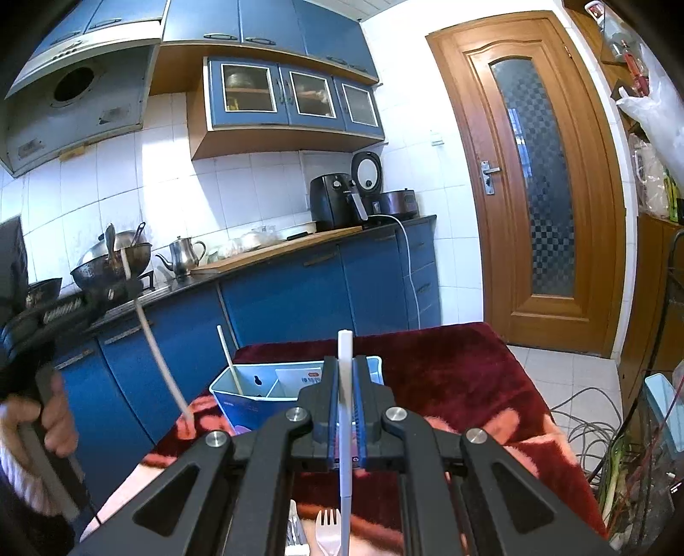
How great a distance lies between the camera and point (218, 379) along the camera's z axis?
280 mm

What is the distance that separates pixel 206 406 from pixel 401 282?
1.047m

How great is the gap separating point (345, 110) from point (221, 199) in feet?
2.641

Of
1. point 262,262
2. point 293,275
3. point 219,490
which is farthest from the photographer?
point 293,275

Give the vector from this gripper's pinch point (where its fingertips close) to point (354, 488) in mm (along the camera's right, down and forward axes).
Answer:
(11, 164, 92)

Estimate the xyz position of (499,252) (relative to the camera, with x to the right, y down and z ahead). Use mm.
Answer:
(832, -237, 1197)

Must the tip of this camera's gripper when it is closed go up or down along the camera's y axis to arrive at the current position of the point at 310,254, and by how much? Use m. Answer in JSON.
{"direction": "up", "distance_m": 0.179}

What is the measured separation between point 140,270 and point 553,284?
1.783 meters

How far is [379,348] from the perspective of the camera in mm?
503

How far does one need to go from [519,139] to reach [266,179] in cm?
132.5

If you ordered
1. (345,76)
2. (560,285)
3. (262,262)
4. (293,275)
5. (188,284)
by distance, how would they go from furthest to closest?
(345,76), (560,285), (293,275), (262,262), (188,284)

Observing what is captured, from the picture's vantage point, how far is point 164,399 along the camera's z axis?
553mm

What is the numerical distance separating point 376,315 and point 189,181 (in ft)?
3.481

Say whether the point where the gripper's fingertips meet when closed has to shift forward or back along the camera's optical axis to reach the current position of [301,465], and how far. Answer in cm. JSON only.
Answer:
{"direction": "back", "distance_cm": 6.2}

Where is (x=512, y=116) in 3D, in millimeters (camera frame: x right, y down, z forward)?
(842, -896, 863)

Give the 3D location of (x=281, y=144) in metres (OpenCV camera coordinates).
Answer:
(-0.316, -0.784, 1.163)

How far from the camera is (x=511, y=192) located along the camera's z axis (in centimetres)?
103.8

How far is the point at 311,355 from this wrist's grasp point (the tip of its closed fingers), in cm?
41.6

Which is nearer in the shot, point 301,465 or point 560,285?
point 301,465

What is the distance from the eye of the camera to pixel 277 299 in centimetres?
79.5

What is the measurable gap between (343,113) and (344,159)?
1.410ft

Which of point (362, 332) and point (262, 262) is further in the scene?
point (362, 332)

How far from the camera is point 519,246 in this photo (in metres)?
1.109

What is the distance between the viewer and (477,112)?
3.189ft

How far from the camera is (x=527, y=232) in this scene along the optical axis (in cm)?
105.5

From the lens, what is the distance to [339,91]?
1126mm

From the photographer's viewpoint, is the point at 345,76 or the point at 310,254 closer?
the point at 310,254
